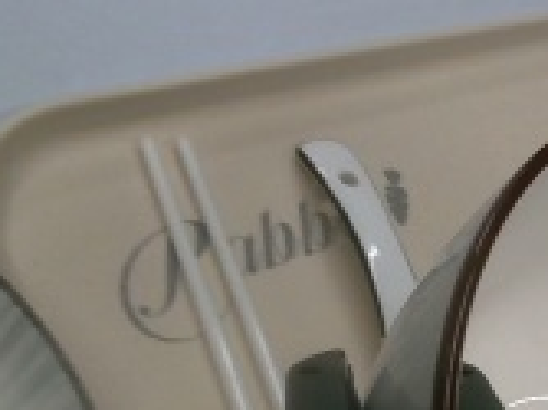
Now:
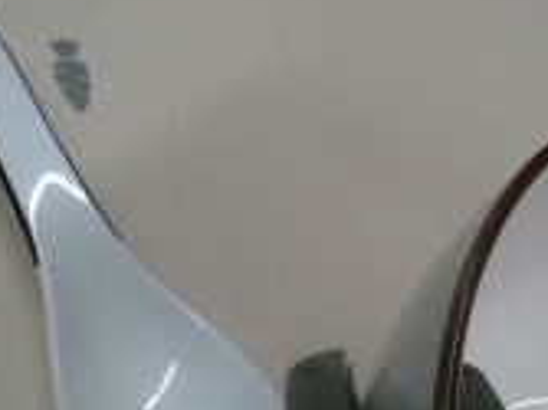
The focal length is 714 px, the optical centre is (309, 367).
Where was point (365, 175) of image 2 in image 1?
out of view
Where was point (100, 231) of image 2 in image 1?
hidden
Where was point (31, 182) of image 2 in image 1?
[384, 275]
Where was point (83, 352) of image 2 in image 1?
hidden
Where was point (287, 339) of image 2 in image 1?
out of view
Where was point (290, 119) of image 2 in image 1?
hidden
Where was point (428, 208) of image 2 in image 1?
out of view
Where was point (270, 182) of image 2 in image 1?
hidden
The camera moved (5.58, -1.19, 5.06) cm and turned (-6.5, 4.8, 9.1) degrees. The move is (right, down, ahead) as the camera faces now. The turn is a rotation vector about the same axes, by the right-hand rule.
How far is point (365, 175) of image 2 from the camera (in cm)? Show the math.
Match in image 1: out of view, so can't triangulate
Depth ≈ 20.2 cm
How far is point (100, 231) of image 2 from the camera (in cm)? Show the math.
Match in image 1: hidden, so can't triangulate
Depth ≈ 15.1 cm
